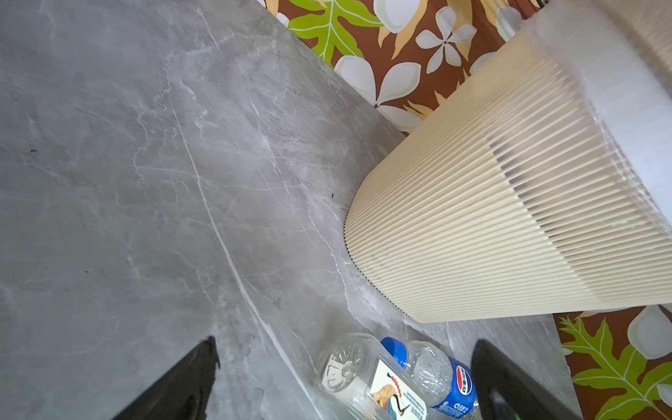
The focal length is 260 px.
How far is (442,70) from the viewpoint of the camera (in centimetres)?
49.2

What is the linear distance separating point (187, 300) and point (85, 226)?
0.087m

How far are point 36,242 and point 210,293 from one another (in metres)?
0.113

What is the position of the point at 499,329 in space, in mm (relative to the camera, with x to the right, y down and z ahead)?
(311, 211, 482)

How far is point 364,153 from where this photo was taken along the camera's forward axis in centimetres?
44.7

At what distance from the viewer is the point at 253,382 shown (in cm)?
21.7

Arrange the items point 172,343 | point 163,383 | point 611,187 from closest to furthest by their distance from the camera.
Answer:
1. point 163,383
2. point 611,187
3. point 172,343

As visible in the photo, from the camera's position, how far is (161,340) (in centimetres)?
19.4

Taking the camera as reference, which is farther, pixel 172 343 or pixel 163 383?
pixel 172 343

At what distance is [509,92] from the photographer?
0.188 meters

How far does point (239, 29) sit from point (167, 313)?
37.0 centimetres

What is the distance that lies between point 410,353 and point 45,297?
0.986ft

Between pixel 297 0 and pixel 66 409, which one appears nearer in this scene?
pixel 66 409

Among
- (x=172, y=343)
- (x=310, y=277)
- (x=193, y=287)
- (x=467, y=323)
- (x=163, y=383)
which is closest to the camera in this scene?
(x=163, y=383)

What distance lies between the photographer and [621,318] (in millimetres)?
629

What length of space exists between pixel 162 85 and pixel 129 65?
0.030 meters

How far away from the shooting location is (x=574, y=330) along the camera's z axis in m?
0.691

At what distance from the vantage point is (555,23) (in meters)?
0.180

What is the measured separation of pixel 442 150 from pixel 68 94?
32.2 cm

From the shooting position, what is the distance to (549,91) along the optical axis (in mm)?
162

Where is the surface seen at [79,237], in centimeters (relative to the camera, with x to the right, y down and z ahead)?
(-18.3, 1.9, 19.1)

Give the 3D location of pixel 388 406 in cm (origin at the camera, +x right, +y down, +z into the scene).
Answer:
(4.2, 14.8, 20.8)

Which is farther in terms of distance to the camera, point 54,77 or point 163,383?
point 54,77
